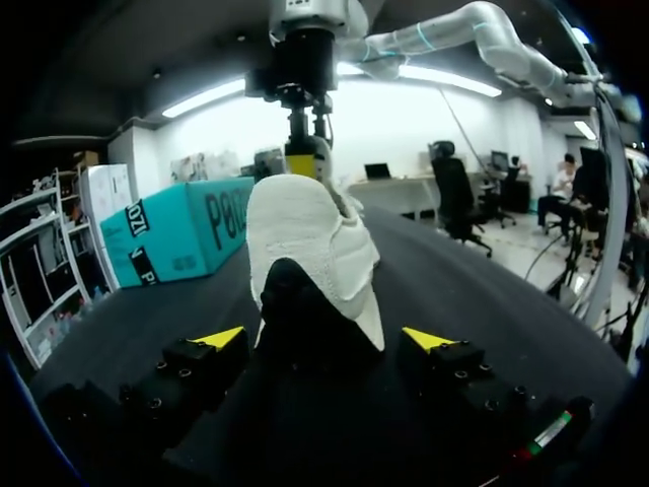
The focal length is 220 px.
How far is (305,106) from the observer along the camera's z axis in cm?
18.1

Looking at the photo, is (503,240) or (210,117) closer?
(503,240)

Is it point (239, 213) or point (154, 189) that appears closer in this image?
point (239, 213)

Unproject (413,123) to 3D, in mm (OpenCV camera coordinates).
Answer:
(1393, -1991, 2766)

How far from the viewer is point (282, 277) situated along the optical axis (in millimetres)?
94

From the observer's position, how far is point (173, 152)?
269.0cm

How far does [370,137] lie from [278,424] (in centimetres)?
332.4

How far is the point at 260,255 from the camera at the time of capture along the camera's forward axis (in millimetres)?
98

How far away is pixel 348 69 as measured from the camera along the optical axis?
2244mm

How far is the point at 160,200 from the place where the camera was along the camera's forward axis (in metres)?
0.265

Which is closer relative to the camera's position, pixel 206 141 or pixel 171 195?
pixel 171 195

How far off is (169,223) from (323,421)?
343mm

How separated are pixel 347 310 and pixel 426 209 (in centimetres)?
369.1

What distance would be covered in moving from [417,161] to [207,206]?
3.369 m

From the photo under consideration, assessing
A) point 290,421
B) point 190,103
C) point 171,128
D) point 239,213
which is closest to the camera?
point 290,421

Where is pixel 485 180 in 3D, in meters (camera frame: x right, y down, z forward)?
(2.554, -1.101, 2.591)

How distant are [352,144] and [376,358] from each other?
10.414 ft

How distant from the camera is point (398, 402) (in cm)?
9.2

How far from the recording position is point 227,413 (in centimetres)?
9.2

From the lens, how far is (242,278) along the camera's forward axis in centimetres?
29.0

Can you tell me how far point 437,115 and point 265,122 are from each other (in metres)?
2.799

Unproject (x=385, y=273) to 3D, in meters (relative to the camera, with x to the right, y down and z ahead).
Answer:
(0.070, 0.028, 0.240)

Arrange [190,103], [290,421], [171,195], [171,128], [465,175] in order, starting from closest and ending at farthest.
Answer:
[290,421]
[171,195]
[465,175]
[190,103]
[171,128]
